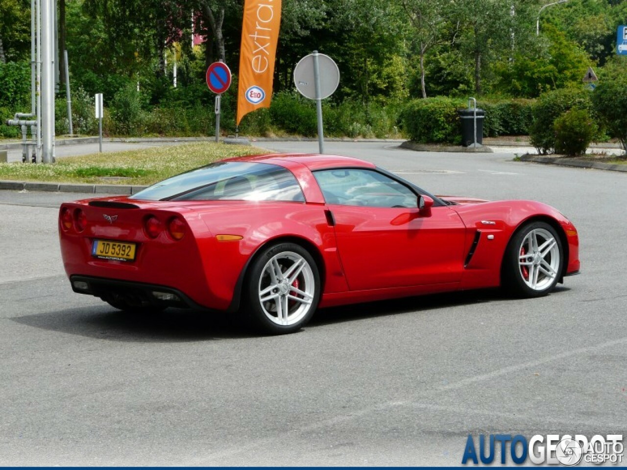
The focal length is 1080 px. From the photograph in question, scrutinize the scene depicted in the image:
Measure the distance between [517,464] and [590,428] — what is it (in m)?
0.61

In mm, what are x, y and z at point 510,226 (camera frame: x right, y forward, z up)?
(1555, 8531, 64)

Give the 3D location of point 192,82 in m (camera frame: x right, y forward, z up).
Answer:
(-5.97, 53.50, 7.52)

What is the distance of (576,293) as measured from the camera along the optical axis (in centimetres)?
907

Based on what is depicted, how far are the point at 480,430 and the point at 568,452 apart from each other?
0.46 meters

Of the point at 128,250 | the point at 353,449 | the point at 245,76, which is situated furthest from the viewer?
the point at 245,76

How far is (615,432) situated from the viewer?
492 cm

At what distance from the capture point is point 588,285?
374 inches

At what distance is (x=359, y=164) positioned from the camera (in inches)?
322

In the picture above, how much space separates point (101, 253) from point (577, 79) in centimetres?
4617

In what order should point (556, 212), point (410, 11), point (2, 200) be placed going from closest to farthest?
1. point (556, 212)
2. point (2, 200)
3. point (410, 11)

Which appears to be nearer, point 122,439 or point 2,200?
point 122,439

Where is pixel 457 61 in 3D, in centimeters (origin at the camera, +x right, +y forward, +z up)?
(800, 5997, 960)

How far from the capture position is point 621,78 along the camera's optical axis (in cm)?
2870

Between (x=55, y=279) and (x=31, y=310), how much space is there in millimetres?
1678

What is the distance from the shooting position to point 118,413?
5.28 metres

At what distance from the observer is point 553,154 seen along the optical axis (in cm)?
3127

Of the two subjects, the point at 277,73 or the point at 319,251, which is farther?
the point at 277,73

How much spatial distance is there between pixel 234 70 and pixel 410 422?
4941cm

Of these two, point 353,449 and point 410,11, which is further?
point 410,11

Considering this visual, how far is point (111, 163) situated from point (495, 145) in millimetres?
21150

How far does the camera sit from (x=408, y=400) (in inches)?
218

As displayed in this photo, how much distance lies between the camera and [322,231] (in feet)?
24.5
